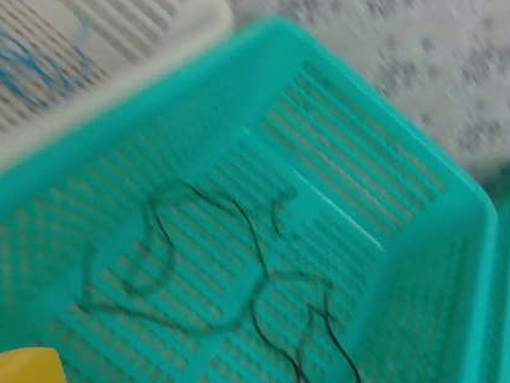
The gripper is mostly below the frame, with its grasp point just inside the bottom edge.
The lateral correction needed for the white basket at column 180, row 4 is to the left.
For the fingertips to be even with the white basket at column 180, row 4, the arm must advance 33.5 cm.
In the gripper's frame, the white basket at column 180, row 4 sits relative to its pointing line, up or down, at 4.5 cm up.
